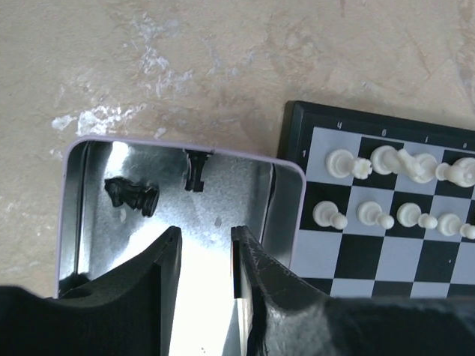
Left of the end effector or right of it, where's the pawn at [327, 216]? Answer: right
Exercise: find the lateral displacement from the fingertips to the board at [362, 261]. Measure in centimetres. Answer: right by 9.8 centimetres
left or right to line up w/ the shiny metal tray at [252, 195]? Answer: right
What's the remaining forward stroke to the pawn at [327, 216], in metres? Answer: 0.034 metres
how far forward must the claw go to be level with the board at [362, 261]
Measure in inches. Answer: 0.9 inches
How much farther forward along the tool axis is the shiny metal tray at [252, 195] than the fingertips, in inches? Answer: 2.0 inches
